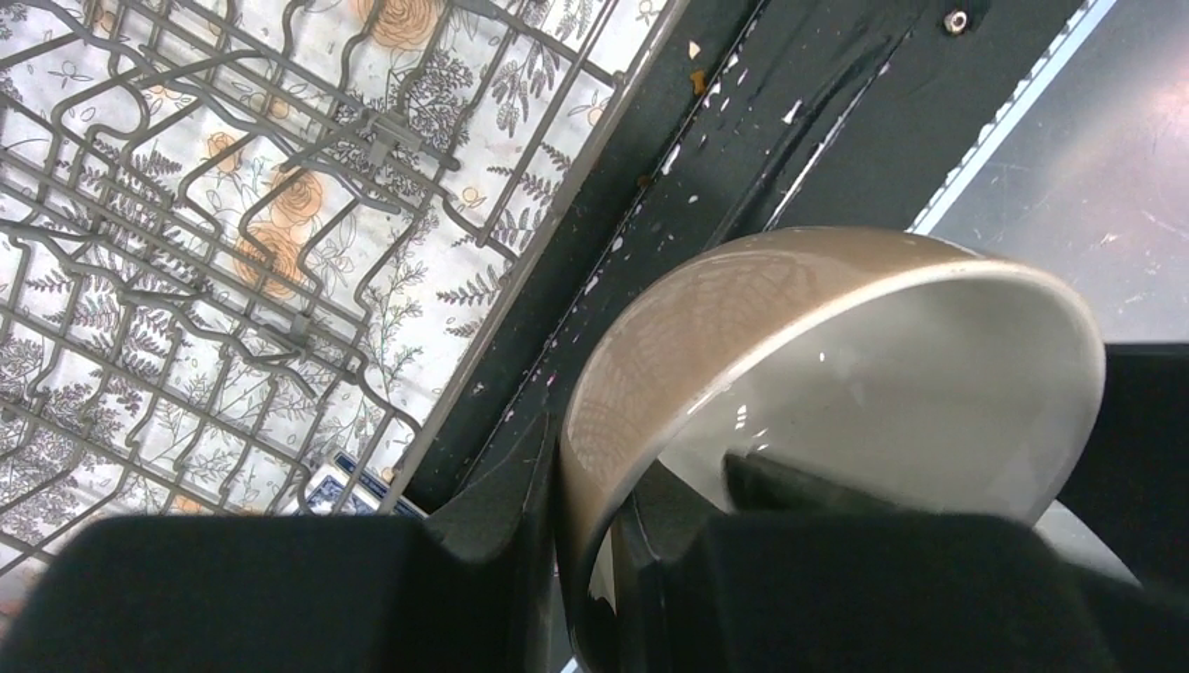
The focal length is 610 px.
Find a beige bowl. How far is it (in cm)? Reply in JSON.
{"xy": [868, 354], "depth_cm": 15.3}
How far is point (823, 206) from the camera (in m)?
0.29
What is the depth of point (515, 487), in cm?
9.4
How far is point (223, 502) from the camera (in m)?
0.37
